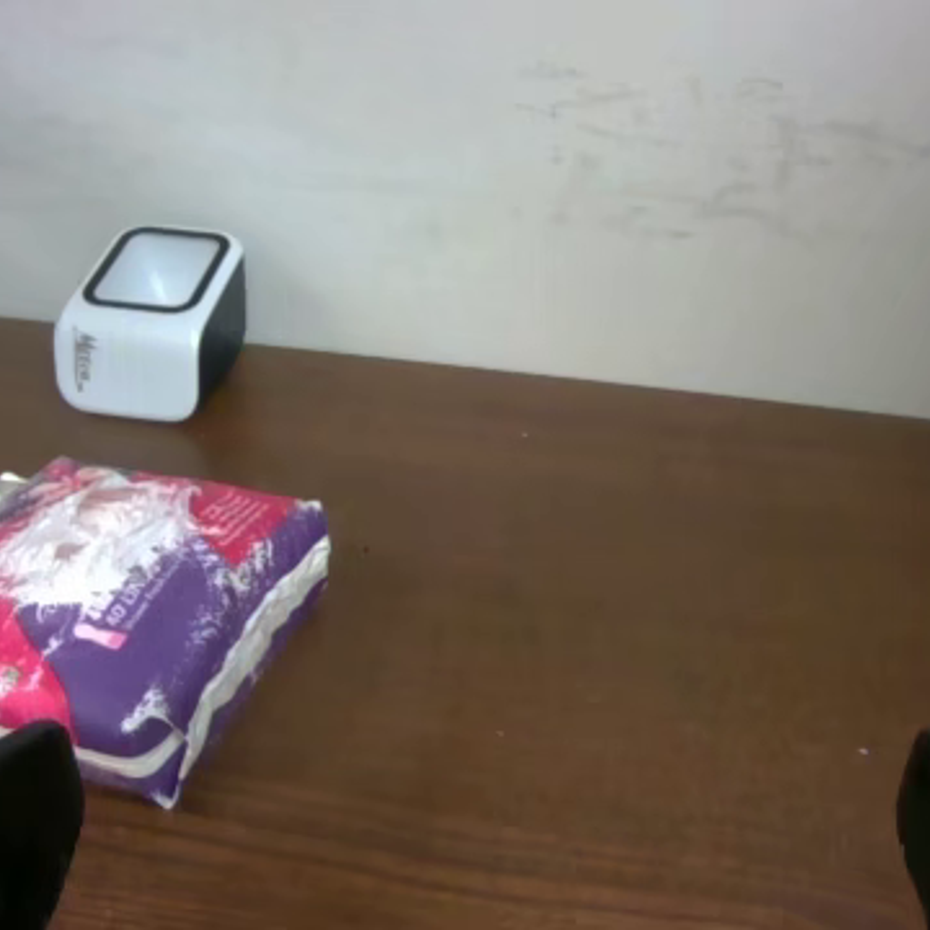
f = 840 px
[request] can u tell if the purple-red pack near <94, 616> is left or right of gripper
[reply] left
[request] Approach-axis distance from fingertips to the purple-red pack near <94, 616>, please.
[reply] ~0.155 m
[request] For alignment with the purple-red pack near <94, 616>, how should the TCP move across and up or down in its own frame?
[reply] left 0.129 m; down 0.088 m
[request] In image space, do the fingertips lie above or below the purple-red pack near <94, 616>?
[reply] below
